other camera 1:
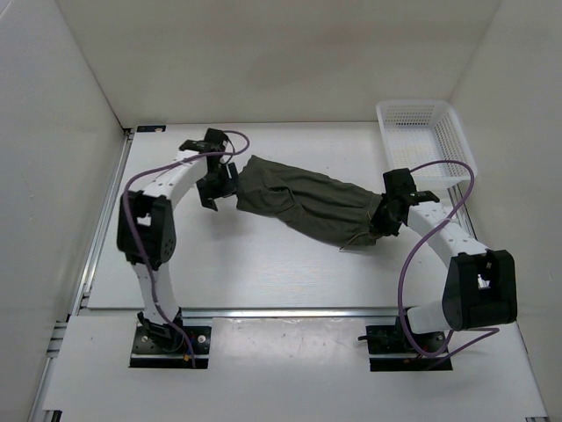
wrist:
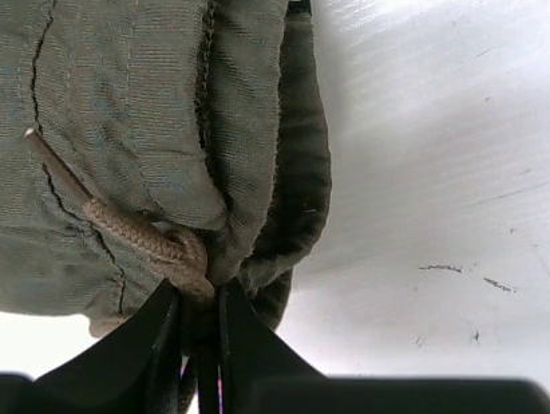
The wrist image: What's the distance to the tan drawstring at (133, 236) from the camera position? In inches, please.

5.5

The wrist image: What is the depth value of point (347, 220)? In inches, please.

7.9

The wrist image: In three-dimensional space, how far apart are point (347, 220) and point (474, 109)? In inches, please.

2.3

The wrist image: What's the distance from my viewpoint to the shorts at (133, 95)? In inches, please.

5.3

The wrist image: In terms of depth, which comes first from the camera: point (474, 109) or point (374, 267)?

point (474, 109)

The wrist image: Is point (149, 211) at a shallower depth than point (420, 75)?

yes

